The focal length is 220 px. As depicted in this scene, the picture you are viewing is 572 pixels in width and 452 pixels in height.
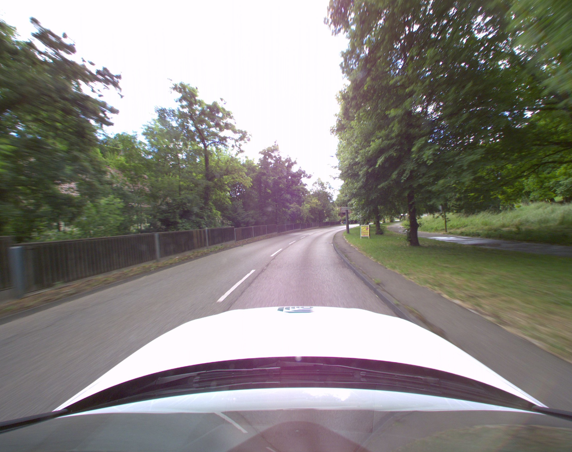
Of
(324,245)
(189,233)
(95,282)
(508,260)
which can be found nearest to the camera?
(95,282)

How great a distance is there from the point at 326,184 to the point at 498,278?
52.9 meters

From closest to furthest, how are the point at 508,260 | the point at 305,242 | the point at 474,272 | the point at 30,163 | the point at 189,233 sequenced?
the point at 474,272 < the point at 508,260 < the point at 30,163 < the point at 189,233 < the point at 305,242

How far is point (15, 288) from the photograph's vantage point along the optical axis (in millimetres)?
4403

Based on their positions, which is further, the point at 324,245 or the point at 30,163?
the point at 324,245

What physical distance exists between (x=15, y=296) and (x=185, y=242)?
599 cm

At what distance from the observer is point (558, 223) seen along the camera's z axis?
14148 millimetres

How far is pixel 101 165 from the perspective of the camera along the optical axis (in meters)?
7.59

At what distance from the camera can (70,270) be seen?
212 inches

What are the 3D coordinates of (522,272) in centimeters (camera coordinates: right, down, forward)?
(543, 105, 490)

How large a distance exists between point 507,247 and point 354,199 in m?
7.42

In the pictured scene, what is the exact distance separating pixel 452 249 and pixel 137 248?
40.8 ft

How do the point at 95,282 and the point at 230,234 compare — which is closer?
the point at 95,282

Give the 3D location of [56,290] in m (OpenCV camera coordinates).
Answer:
(-5.01, 1.39, 4.98)

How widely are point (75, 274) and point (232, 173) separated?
9.91 m

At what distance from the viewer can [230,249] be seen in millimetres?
13699

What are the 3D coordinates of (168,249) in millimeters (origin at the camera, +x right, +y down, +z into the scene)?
(-4788, 937, 9083)

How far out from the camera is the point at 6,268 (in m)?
4.28

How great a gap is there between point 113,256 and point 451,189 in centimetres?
1071

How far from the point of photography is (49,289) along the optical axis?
16.1 ft

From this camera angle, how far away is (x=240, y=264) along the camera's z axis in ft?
28.1

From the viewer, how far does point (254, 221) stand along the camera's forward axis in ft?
84.9

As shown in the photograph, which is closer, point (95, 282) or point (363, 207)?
point (95, 282)
